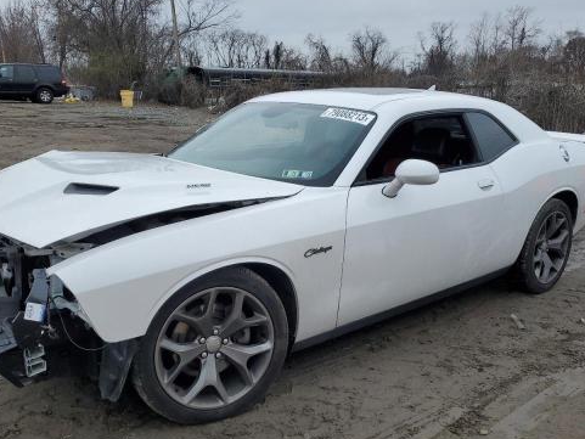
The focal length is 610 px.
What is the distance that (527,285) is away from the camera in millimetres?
4760

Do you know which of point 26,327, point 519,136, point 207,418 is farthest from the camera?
point 519,136

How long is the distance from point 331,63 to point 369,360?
82.9ft

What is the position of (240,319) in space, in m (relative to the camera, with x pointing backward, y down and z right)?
(-2.89, 0.48, -0.25)

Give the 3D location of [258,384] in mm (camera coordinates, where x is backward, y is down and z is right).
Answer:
(-3011, 824, -170)

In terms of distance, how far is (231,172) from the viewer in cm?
349

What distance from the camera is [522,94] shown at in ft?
49.7

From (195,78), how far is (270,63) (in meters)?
10.2

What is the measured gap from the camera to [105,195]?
2.81 m

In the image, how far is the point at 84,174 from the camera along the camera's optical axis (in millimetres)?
3136

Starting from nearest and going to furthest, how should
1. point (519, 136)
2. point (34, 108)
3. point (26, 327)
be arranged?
1. point (26, 327)
2. point (519, 136)
3. point (34, 108)

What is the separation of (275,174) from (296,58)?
106 feet

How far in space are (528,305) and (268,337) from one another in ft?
8.45

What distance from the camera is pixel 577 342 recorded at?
13.3 feet

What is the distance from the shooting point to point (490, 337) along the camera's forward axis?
4091mm

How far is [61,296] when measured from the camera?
2.50 meters

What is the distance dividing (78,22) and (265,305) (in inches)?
1641

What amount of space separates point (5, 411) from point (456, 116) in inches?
129

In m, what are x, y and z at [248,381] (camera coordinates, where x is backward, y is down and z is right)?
(-2.98, 0.80, -0.22)

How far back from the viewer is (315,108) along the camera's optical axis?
391cm

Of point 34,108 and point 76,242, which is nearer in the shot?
point 76,242

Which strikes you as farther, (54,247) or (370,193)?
(370,193)

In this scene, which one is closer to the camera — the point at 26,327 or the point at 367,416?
the point at 26,327
